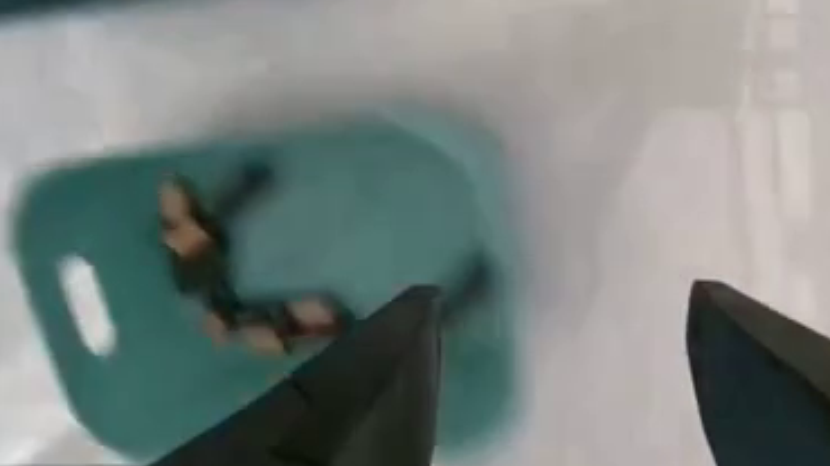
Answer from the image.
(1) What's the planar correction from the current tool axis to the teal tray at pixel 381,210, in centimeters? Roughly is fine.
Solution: 5 left; 4 down
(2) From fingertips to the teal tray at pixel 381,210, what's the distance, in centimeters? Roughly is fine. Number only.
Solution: 17
